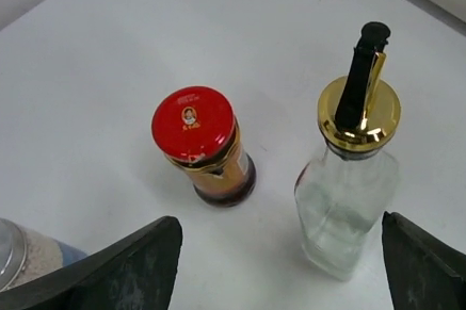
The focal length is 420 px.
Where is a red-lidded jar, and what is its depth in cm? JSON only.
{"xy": [194, 126], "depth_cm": 32.4}
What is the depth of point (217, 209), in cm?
43.9
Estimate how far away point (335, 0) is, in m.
0.542
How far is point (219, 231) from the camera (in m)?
0.429
